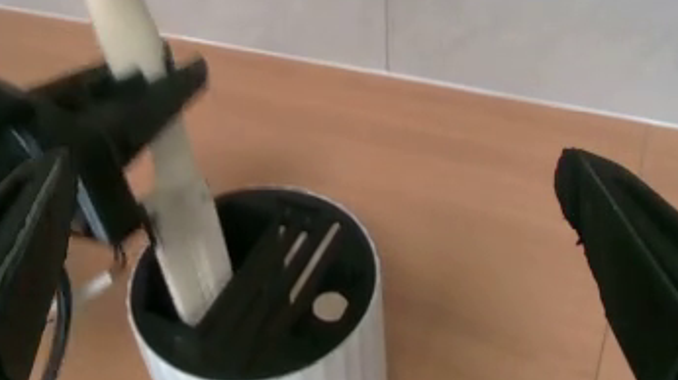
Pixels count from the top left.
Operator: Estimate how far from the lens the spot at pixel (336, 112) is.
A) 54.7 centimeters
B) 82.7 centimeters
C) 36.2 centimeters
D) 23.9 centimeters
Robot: B
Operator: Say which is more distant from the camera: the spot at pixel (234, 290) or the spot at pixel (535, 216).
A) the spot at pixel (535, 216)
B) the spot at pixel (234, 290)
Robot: A
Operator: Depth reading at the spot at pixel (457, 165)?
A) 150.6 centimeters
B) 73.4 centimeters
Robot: B
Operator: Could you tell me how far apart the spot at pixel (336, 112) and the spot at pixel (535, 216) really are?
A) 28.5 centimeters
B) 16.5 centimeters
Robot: A
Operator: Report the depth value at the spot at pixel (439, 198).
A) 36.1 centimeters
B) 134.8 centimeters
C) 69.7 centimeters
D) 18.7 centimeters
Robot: C
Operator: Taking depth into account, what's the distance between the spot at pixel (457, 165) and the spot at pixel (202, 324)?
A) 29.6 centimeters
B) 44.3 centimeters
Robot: B
